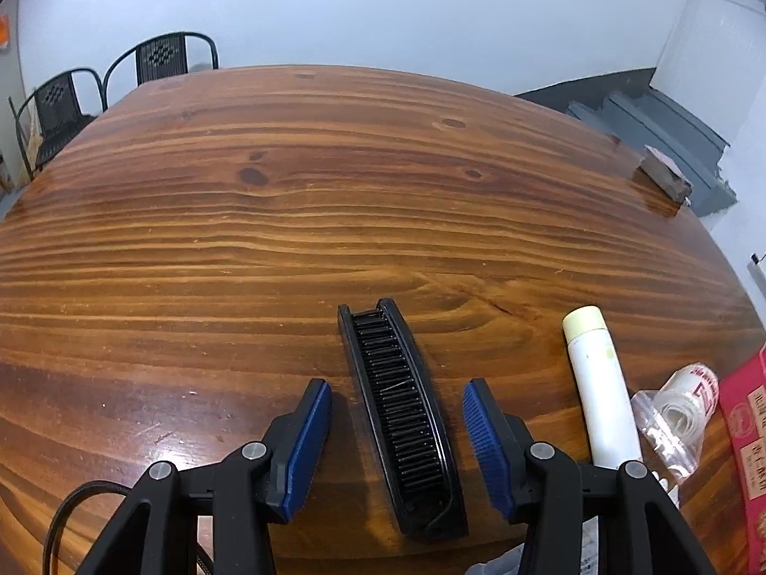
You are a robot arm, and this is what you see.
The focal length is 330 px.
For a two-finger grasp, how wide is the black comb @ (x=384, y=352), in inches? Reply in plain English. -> To fit around the black comb @ (x=384, y=352), the fingers should spread 1.0 in.
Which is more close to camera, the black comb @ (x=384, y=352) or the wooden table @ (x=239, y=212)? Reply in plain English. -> In the comparison between the black comb @ (x=384, y=352) and the wooden table @ (x=239, y=212), the closer to the camera is the black comb.
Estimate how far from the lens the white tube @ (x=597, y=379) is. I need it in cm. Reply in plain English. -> Measured from the camera, the white tube @ (x=597, y=379) is 13.0 cm away.
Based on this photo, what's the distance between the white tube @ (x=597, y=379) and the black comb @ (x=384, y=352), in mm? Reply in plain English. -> The vector from the white tube @ (x=597, y=379) to the black comb @ (x=384, y=352) has a length of 100 mm.
